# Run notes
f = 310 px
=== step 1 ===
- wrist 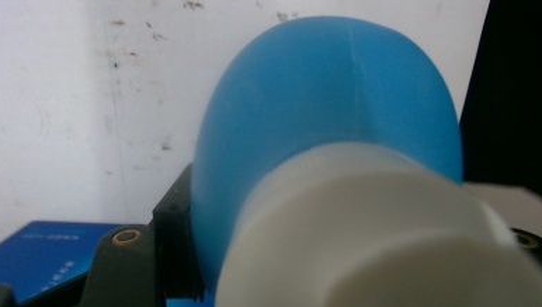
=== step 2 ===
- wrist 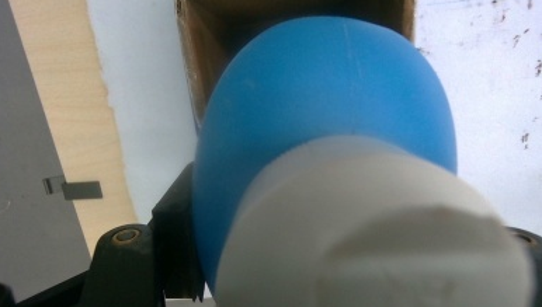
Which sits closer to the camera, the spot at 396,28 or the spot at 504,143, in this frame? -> The spot at 396,28.
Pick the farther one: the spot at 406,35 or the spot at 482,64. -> The spot at 482,64.
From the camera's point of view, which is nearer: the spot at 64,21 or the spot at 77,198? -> The spot at 64,21.
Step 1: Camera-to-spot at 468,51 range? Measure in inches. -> 9.8 inches.
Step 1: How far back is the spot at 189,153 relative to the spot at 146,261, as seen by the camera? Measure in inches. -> 7.7 inches.
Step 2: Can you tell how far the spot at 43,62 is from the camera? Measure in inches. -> 12.4 inches.
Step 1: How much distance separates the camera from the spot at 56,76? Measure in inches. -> 9.6 inches.
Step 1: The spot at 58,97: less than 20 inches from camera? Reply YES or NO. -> YES.
